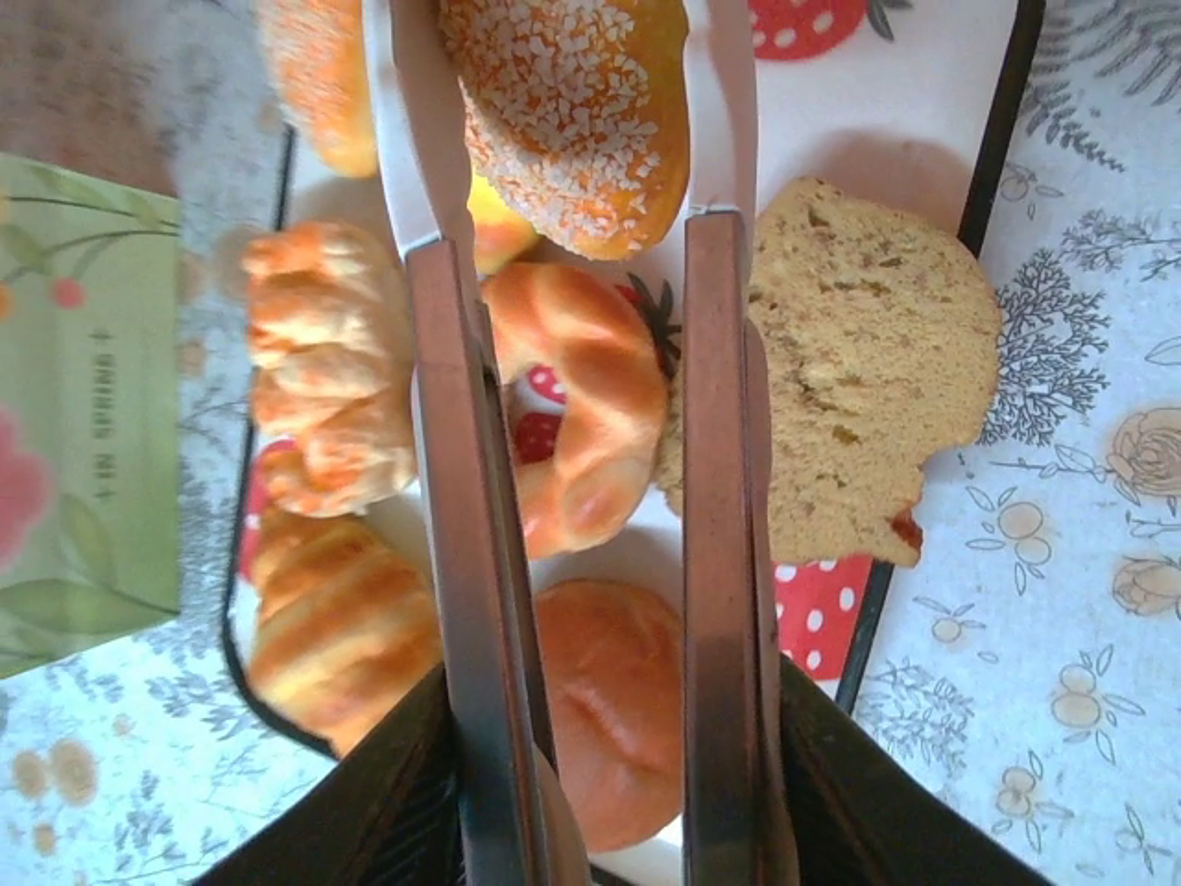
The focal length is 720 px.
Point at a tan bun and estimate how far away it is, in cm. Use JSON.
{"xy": [609, 635], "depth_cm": 23.1}
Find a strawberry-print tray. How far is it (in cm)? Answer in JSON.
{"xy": [888, 96], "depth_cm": 22.8}
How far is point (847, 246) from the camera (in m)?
0.206
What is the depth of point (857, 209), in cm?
20.4
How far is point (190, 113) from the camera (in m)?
0.338
